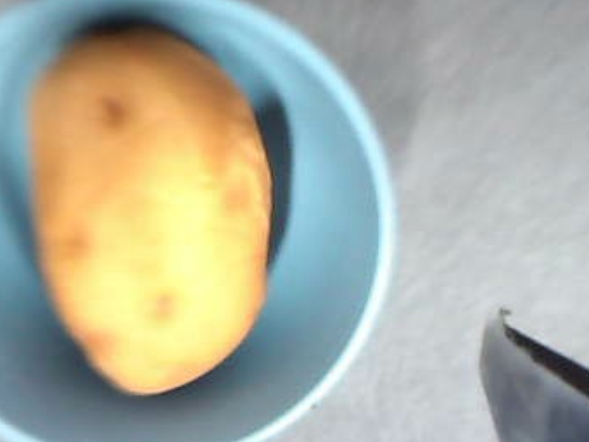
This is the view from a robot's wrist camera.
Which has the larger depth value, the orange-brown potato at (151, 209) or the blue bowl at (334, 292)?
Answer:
The blue bowl.
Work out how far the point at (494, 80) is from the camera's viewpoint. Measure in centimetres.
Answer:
24.5 centimetres.
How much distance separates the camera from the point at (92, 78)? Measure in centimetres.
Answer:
17.8 centimetres.
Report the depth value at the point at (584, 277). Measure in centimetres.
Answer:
27.1 centimetres.
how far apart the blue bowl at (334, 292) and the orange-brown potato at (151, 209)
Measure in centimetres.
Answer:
5.9 centimetres.
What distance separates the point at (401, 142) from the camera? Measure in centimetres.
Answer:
24.6 centimetres.
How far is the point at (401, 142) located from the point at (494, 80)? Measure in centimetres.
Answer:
3.4 centimetres.
